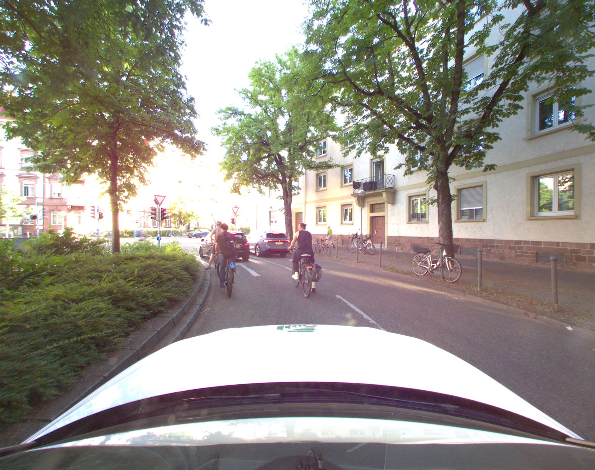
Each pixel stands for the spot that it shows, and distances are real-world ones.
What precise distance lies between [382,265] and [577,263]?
5.99 metres

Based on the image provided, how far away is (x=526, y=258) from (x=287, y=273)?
916 centimetres

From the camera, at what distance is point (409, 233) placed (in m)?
15.2

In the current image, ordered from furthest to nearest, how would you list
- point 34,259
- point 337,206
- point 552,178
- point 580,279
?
point 337,206
point 552,178
point 580,279
point 34,259

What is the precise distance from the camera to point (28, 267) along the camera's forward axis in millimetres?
4747

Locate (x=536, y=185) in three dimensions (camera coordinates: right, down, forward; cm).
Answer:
(907, -185, 958)

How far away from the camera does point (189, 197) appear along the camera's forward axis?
47947 millimetres

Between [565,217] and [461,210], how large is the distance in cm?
401

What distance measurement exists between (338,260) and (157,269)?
344 inches

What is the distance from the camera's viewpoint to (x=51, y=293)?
10.3 ft

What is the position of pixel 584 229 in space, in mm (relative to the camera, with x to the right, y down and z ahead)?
(9192, -196, 8133)

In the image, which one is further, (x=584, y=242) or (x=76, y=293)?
(x=584, y=242)

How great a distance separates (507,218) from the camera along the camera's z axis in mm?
10376

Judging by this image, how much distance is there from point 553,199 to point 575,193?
2.54ft

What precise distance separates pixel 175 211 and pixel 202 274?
4719 cm

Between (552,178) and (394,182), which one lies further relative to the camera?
(394,182)

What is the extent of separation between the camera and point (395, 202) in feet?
52.8

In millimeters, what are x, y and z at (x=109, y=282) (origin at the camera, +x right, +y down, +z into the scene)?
(-2830, 704, 3728)

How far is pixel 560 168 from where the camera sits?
869cm

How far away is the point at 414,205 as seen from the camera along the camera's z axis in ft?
49.8

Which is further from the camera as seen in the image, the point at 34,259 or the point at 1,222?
the point at 1,222

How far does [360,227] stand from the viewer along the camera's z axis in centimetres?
1879

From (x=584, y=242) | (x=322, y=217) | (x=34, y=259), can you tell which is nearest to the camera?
(x=34, y=259)
